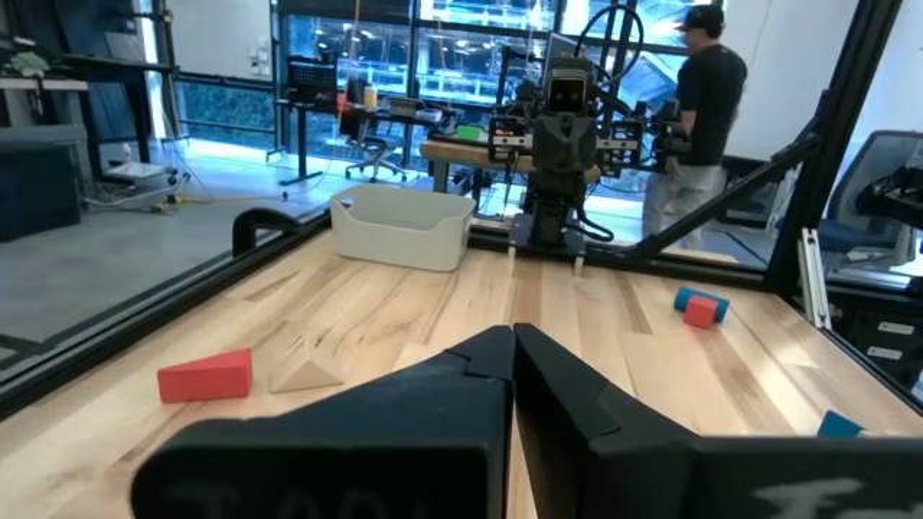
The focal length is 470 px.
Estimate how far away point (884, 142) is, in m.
2.593
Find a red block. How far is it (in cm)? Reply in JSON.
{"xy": [212, 376], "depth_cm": 34.7}
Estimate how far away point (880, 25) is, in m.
0.581
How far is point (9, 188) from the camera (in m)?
2.542
